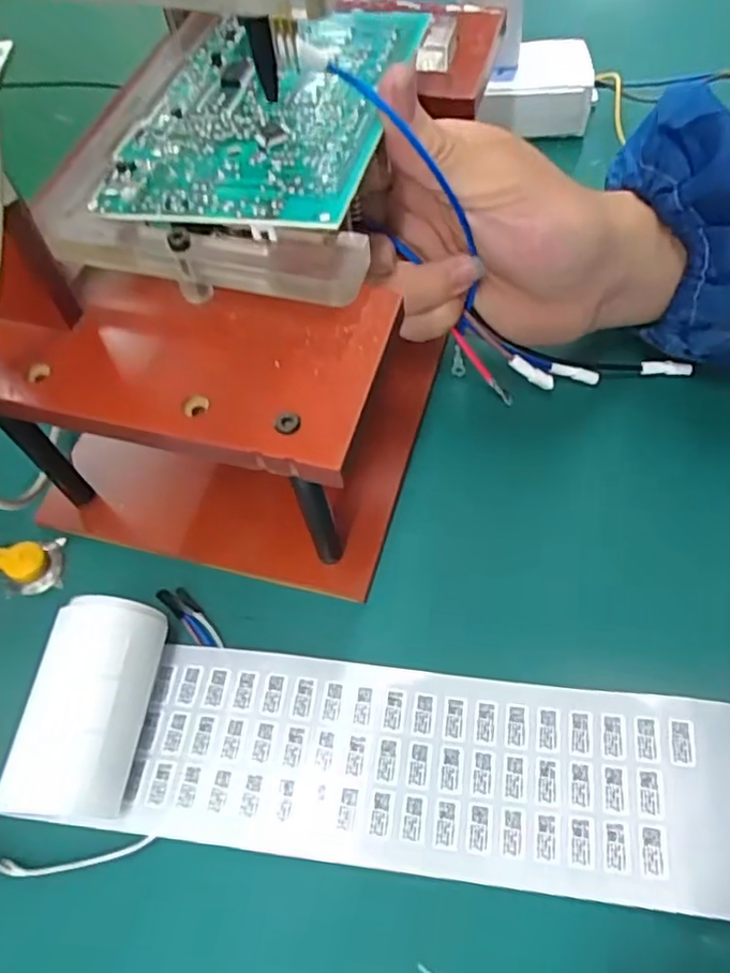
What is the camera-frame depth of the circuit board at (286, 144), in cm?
23.5
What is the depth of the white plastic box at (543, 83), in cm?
40.2
